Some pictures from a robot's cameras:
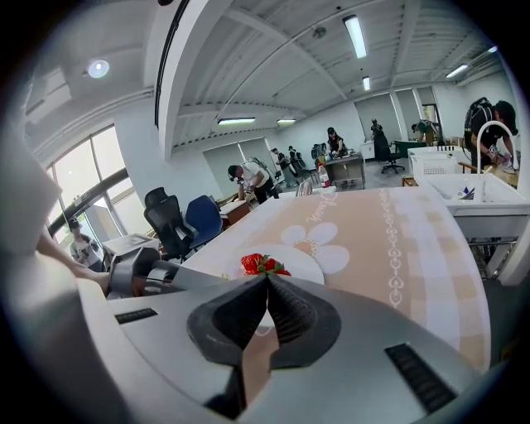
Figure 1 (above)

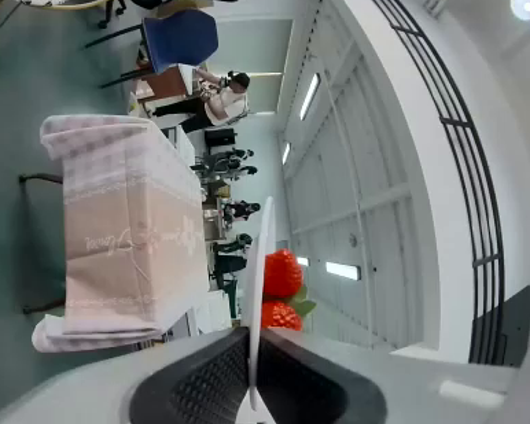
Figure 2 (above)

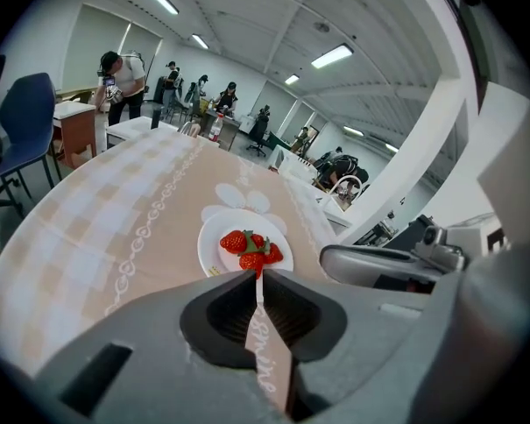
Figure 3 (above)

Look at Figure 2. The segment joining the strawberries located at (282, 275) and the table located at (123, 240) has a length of 0.5 m.
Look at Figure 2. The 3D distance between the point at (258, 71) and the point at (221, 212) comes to 3.5 m.
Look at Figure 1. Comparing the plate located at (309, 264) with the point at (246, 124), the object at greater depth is the point at (246, 124).
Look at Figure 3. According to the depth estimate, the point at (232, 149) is 3.2 m from the camera.
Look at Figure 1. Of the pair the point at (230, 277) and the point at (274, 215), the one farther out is the point at (274, 215).
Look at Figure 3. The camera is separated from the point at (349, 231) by 1.1 m.
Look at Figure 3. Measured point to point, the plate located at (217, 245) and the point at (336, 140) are 6.3 m apart.
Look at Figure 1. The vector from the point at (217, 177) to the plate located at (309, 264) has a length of 4.5 m.
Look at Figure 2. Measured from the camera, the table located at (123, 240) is 0.5 m away.
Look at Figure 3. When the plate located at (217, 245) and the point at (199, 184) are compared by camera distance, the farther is the point at (199, 184).
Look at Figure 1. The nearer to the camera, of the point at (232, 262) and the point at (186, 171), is the point at (232, 262).
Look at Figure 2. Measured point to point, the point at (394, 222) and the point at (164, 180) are 2.5 m apart.
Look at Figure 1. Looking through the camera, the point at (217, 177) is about 4.1 m away.
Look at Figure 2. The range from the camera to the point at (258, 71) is 4.5 m.
